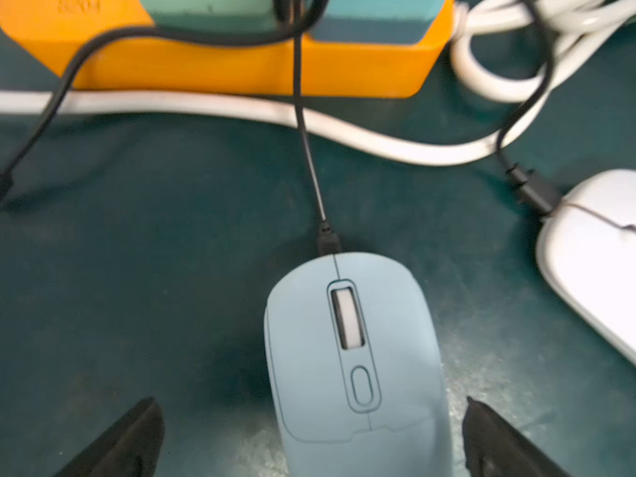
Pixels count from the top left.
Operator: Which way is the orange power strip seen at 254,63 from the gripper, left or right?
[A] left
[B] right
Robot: [A]
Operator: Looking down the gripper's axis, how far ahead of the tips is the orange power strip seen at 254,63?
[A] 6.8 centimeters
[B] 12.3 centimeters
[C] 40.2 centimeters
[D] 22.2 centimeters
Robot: [A]
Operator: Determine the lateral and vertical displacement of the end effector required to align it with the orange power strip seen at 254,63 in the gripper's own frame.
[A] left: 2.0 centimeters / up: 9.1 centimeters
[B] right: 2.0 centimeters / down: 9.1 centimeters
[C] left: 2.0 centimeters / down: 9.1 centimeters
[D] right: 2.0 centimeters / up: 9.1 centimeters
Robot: [A]
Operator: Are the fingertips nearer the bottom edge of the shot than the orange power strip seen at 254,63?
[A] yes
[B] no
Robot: [A]
